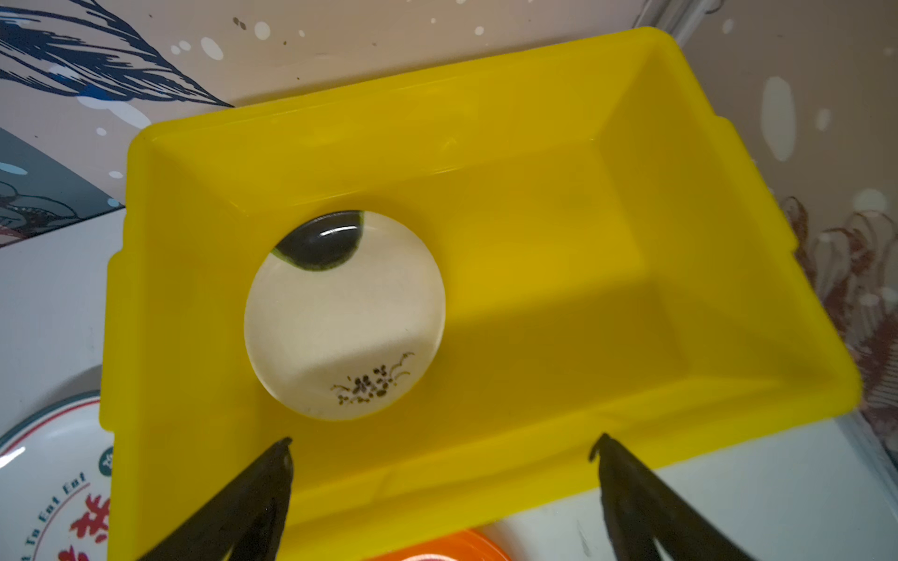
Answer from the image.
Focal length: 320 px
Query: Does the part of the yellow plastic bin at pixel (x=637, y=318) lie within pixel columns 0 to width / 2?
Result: no
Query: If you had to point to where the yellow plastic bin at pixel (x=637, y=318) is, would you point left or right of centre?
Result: right
